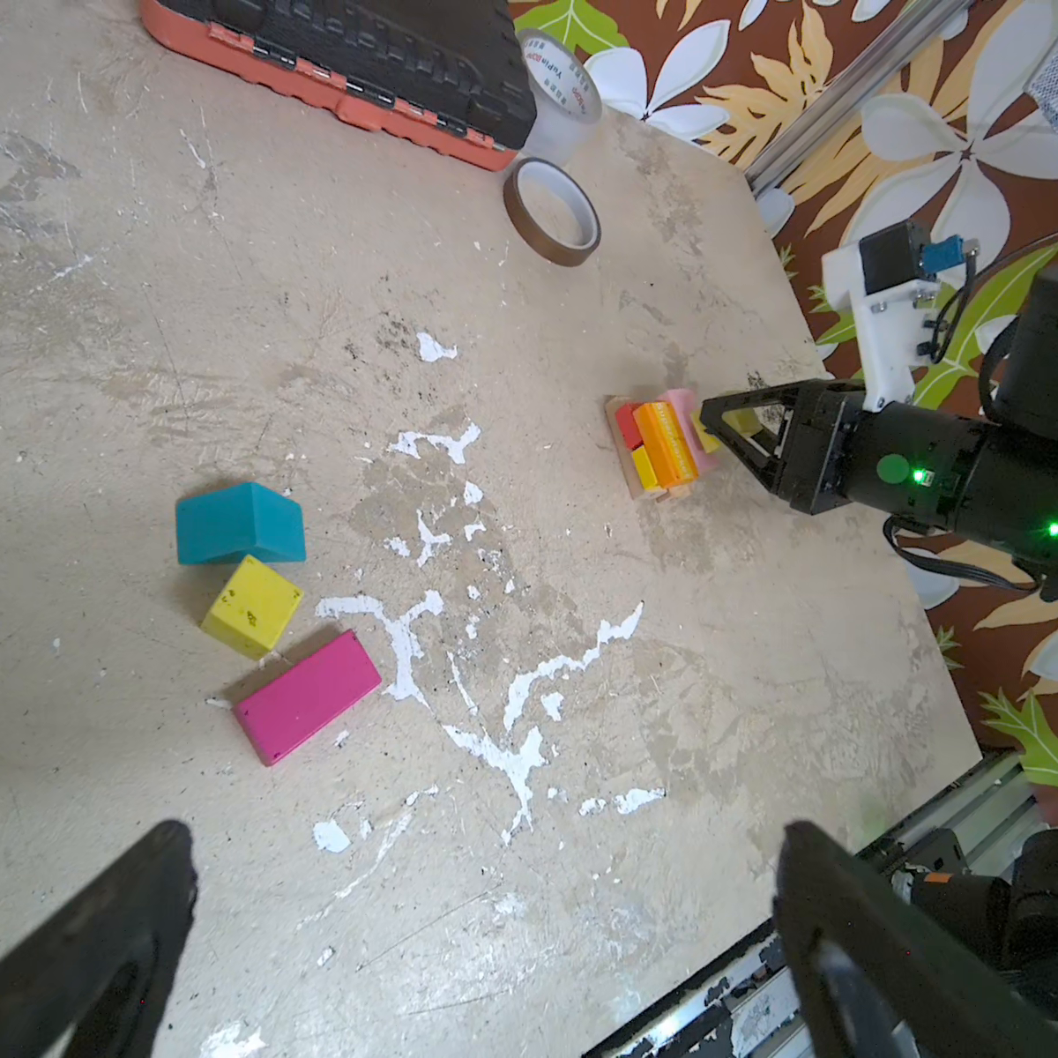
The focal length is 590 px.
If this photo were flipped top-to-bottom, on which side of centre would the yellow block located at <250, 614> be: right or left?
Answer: left
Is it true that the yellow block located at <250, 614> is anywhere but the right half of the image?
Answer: yes
